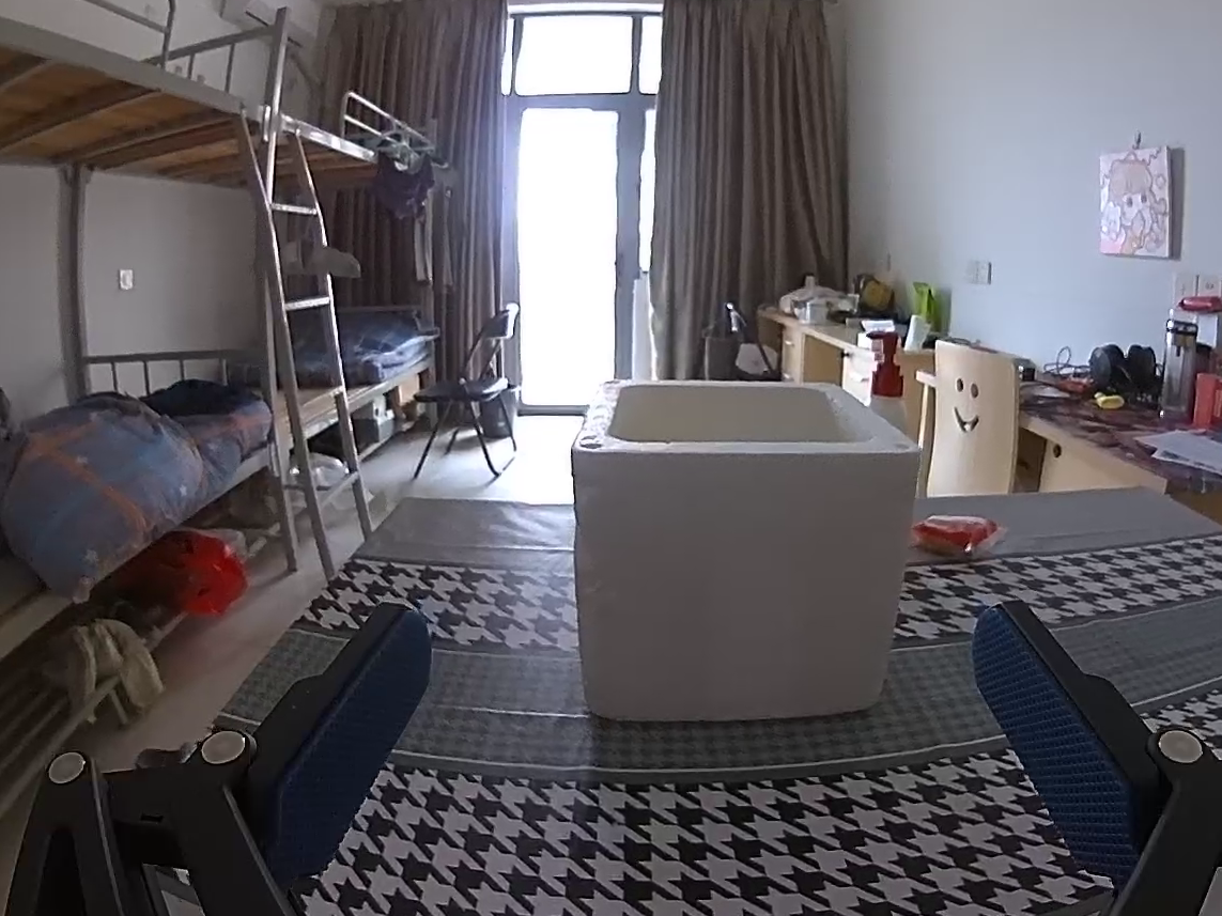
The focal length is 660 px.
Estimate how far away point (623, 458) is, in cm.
29.8
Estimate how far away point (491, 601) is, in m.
0.458
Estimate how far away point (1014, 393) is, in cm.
117.3
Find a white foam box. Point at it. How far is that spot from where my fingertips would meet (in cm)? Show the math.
Where the fingertips would meet: at (699, 585), depth ≈ 13.1 cm
White foam box: at (745, 521), depth ≈ 30.9 cm
Ahead = object depth − fingertip depth = 30.9 − 13.1 = 17.8 cm
Right of the fingertips ≈ 2.2 cm
Down from the fingertips ≈ 1.6 cm
Total distance = √(ahead² + right² + down²) = √(17.8² + 2.2² + 1.6²) = 18.0 cm
